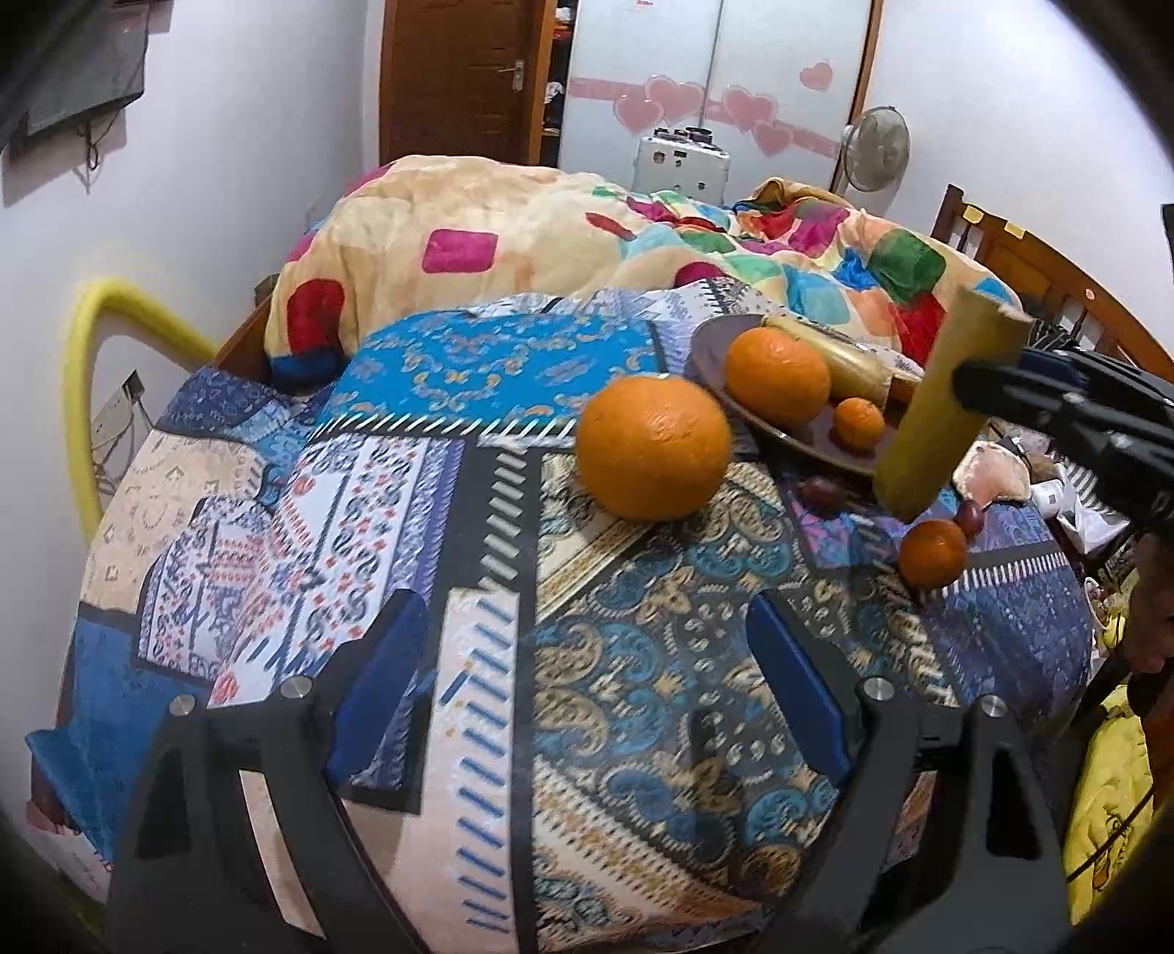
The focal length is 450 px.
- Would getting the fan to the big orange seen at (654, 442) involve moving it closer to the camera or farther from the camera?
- closer
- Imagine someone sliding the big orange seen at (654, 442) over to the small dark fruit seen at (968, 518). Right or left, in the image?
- right
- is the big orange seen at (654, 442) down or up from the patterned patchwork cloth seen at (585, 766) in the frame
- up
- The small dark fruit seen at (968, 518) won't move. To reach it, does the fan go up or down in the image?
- down
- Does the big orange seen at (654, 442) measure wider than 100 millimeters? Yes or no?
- no
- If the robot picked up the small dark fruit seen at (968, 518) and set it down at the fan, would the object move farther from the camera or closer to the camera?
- farther
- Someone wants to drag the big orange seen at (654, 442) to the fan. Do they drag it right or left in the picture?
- right
